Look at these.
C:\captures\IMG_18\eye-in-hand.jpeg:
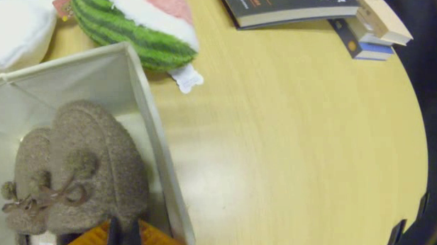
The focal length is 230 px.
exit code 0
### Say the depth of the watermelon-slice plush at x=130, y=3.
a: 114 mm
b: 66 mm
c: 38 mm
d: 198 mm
d

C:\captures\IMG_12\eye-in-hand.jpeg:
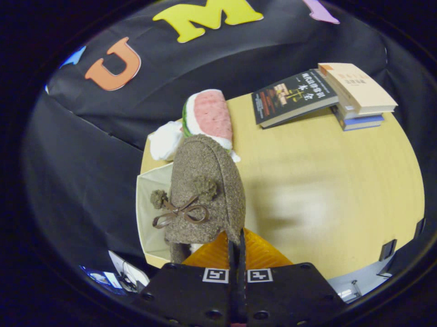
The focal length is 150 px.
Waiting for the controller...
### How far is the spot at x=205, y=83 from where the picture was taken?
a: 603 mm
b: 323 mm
a

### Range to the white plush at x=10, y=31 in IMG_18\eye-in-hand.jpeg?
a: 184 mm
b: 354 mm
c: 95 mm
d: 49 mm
a

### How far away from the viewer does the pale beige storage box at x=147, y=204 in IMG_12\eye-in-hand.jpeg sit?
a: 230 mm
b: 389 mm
b

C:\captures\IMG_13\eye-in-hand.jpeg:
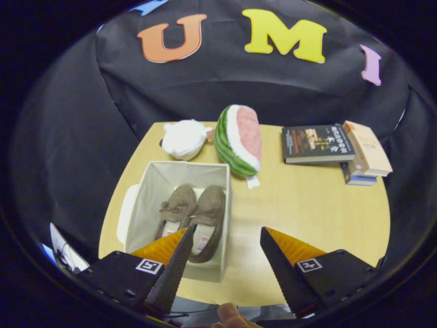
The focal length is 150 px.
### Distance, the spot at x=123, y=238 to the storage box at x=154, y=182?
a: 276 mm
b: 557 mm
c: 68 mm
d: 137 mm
a

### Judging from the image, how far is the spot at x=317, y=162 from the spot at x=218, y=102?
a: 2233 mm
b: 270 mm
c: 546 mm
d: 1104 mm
c

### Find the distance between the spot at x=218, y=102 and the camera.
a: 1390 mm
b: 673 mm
b

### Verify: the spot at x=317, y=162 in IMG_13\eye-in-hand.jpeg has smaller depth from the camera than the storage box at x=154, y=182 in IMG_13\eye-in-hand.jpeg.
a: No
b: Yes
a

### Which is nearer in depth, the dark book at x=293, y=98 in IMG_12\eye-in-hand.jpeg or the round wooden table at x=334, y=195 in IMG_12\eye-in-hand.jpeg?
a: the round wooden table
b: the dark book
a

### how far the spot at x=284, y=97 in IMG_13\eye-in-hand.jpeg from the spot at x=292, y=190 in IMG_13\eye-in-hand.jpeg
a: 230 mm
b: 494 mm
b

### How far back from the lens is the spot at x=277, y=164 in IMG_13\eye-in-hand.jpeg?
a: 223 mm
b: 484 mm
b

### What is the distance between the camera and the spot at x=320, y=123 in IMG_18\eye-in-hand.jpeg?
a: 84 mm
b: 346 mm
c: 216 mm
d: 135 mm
b

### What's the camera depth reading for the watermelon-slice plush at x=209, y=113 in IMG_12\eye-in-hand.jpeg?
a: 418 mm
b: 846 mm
a

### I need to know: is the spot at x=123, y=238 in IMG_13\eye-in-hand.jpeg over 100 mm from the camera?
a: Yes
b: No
a

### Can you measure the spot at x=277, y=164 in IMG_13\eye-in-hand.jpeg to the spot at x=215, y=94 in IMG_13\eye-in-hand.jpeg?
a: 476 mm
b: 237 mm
a

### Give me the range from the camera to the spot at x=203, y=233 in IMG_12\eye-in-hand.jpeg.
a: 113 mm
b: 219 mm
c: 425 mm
a

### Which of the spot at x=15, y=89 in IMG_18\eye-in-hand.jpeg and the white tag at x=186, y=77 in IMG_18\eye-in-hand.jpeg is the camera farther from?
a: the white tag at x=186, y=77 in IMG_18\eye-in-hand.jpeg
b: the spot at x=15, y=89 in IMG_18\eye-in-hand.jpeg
a

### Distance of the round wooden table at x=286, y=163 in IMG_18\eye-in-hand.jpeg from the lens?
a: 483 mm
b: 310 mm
b

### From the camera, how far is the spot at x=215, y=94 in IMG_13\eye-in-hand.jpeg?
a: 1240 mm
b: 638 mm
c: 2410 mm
b

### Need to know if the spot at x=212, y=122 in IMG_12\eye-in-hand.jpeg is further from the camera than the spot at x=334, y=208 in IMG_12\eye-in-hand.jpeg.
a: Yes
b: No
a

